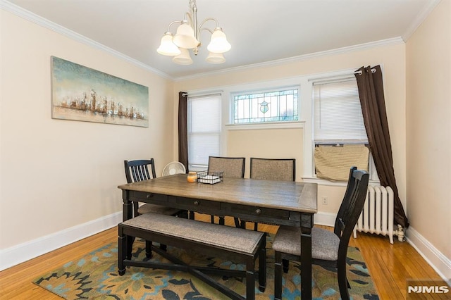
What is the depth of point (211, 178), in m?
2.234
